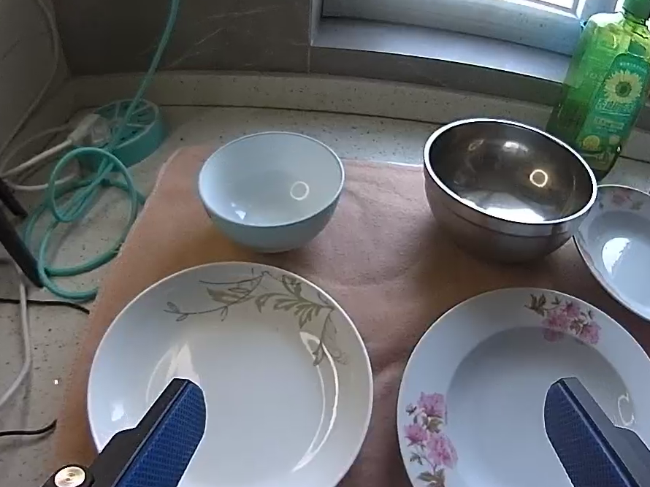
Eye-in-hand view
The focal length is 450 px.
Q1. For a two-finger grasp, how wide is the blue bowl at x=271, y=191? Reply in plain English.
A1. Around 10.7 cm, I'd say.

Q2. Guess how far the large steel bowl at x=508, y=188 is from the lens. Reply in plain English.
A2. I'd estimate 38.2 cm.

Q3. What depth does the camera see the leaf plate at? Reply in plain English.
A3. Depth: 26.9 cm.

Q4. Tell me how far into the scene the blue bowl at x=271, y=191 sits, measured from the camera. Reply in plain English.
A4. That's 35.4 cm.

